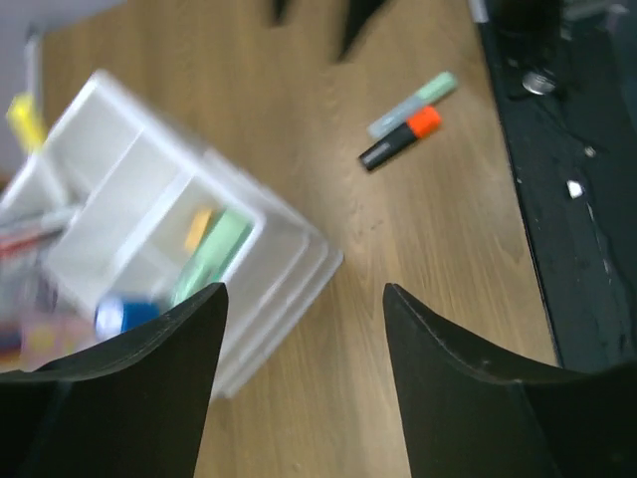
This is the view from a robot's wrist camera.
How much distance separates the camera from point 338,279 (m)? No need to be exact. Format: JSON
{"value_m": 0.48}
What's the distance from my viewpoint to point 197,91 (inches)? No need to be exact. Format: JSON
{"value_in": 23}
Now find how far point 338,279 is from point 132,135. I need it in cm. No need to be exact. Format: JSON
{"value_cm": 27}
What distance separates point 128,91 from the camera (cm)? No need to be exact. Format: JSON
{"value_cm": 63}
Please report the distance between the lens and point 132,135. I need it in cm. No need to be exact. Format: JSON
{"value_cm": 33}
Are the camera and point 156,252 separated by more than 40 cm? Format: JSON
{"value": false}
